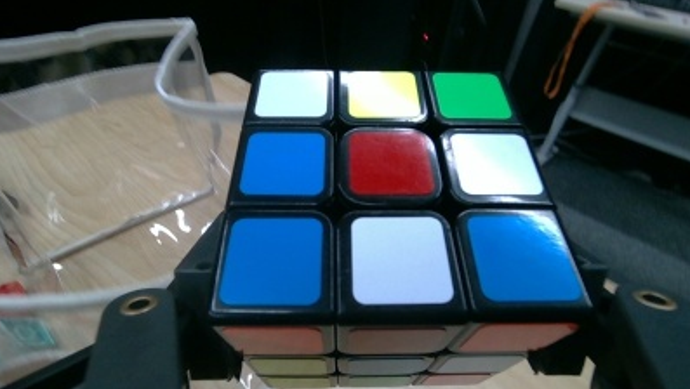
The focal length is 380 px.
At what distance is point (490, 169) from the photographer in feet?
0.253

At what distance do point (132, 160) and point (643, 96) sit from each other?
76.60 inches

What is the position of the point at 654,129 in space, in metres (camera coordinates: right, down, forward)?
(1.260, -0.265, 1.548)

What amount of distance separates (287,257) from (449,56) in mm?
1630

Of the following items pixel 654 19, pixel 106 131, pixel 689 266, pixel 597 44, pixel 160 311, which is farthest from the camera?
pixel 597 44

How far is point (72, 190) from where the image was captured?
435 mm

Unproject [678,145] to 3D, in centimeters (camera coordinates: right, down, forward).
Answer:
(132.7, -19.7, 151.3)

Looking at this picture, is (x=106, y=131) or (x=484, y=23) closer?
(x=106, y=131)

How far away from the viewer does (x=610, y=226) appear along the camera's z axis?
152.0 centimetres

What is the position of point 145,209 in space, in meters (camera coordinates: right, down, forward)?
(-0.226, 0.017, 0.423)

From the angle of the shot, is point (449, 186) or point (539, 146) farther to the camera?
point (539, 146)

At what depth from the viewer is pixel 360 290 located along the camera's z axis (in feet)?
0.205

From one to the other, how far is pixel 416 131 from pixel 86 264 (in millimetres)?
388

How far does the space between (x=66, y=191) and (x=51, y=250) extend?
9.5 cm

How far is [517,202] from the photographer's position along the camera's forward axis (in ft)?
0.240

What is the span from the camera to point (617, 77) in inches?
64.21

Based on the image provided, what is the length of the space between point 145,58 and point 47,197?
230 millimetres

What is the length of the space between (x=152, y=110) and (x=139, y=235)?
28.5 cm

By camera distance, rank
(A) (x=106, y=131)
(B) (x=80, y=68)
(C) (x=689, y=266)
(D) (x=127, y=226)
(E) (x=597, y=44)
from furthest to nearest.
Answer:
(E) (x=597, y=44) → (C) (x=689, y=266) → (A) (x=106, y=131) → (D) (x=127, y=226) → (B) (x=80, y=68)

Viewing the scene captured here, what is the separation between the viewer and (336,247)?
0.067 meters

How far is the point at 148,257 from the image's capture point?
1.215 feet

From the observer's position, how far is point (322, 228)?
0.069 m

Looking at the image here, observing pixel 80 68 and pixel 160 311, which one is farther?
pixel 80 68
